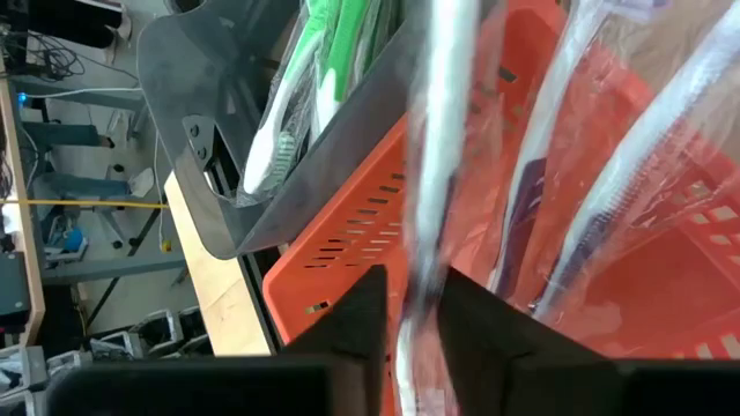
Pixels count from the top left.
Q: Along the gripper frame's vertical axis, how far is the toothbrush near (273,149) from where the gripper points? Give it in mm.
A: up: 25 millimetres
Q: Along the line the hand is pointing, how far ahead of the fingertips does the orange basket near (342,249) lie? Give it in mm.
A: 55 millimetres
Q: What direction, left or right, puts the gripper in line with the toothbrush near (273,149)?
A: left
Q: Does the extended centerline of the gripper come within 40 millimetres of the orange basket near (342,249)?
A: yes
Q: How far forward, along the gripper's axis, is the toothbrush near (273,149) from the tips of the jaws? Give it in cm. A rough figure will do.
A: 7 centimetres
